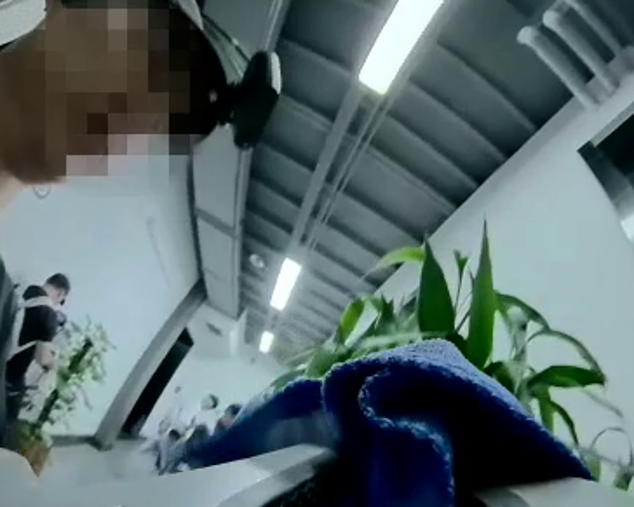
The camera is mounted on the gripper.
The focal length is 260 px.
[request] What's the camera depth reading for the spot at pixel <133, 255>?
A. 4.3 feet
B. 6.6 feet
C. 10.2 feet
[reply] C
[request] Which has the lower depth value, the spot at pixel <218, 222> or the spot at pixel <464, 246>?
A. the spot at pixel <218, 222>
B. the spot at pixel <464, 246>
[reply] B
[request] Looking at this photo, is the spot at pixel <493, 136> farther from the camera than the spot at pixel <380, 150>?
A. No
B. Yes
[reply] A
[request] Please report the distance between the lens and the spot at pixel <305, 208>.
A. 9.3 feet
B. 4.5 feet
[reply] A
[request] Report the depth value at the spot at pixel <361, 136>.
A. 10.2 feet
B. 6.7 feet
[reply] B
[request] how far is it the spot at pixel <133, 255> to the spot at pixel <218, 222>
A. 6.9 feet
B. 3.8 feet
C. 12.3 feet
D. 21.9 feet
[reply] B
